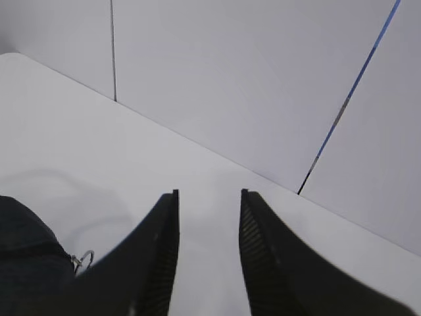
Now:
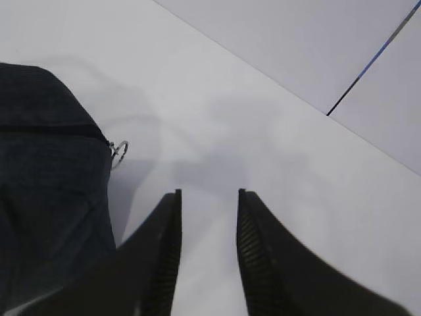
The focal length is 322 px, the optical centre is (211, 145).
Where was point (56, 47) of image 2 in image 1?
[35, 159]
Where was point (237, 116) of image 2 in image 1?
[210, 205]
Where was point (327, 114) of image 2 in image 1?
[297, 193]
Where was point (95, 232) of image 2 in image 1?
out of view
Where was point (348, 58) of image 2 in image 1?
[303, 142]
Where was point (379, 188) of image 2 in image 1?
[360, 263]
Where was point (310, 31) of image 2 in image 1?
[266, 122]
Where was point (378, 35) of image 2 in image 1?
[324, 121]
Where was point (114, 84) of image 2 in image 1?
[89, 188]
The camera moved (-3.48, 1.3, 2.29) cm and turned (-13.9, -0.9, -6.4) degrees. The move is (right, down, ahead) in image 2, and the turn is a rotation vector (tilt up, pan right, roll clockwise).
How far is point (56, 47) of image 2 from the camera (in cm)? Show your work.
Match in image 1: (35, 159)
Lens distortion: small
Without the rotation = (35, 159) rotated by (13.9, 0.9, 6.4) degrees = (41, 60)
Shift in x = 41 − 56 = -15 px
Pixels from centre = 41 − 211 = -170 px
Depth = (focal length × move right − pixels from centre × move ahead) / shift = (322 × (-3.48) − (-170) × 2.29) / (-15) = (-1120.56 − (-389.3)) / (-15) = -731.26 / (-15) = 48.8 cm
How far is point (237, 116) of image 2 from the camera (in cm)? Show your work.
Match in image 1: (210, 205)
Lens distortion: small
Without the rotation = (210, 205) rotated by (13.9, 0.9, 6.4) degrees = (213, 126)
Shift in x = 213 − 237 = -24 px
Pixels from centre = 213 − 211 = 2 px
Depth = (focal length × move right − pixels from centre × move ahead) / shift = (322 × (-3.48) − 2 × 2.29) / (-24) = (-1120.56 − 4.58) / (-24) = -1125.14 / (-24) = 46.9 cm
